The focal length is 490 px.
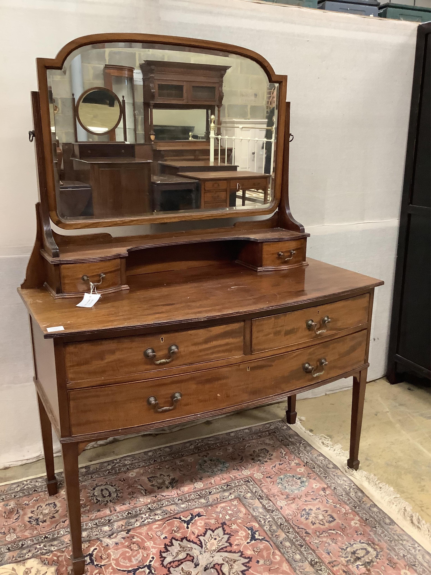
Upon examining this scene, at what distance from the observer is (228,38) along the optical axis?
198 cm

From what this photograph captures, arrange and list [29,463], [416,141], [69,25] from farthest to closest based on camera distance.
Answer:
[416,141]
[29,463]
[69,25]

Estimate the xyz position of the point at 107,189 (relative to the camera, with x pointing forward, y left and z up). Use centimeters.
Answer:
(175, 38, 35)

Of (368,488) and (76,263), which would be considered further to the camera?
(368,488)

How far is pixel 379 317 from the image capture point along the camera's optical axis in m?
2.74

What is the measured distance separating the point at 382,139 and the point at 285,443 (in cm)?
156

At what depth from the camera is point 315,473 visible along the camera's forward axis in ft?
6.69

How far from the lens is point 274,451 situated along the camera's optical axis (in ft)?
7.14

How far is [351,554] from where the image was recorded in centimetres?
165

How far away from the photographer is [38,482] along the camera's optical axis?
198cm

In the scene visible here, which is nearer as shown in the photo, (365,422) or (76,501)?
(76,501)

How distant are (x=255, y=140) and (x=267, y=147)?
7 cm

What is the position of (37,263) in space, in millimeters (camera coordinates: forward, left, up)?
(1681, 611, 81)

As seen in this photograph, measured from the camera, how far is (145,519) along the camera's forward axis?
1788mm

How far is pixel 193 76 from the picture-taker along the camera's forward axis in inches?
71.4

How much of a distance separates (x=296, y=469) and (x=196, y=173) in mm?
1284

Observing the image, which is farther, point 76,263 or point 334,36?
point 334,36

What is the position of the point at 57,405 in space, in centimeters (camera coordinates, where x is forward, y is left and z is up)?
(142, 46, -34)

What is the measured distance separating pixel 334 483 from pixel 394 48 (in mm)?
2003

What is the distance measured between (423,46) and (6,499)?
2707mm

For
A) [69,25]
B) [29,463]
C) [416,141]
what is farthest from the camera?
[416,141]

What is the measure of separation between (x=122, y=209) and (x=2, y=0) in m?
0.79

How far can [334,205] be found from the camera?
2453mm
